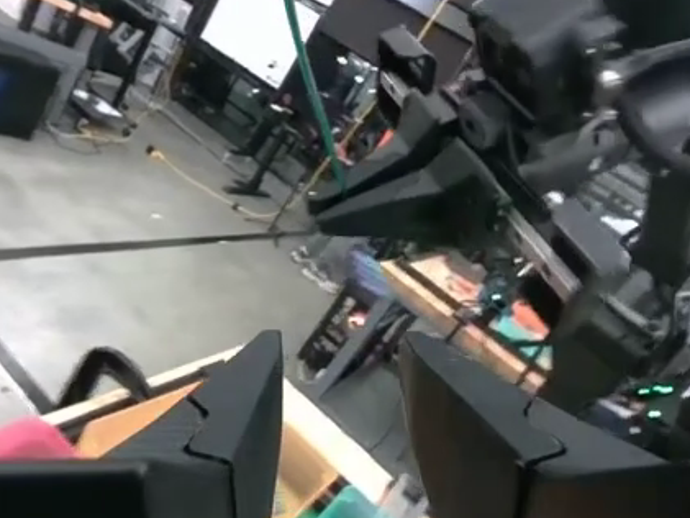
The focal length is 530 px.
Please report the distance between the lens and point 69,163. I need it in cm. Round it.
about 316 cm
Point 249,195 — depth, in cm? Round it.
about 480 cm
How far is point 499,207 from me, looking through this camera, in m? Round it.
about 0.24 m
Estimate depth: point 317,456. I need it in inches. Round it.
about 26 in
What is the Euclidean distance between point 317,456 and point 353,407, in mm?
about 1729 mm
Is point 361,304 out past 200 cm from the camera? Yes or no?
yes
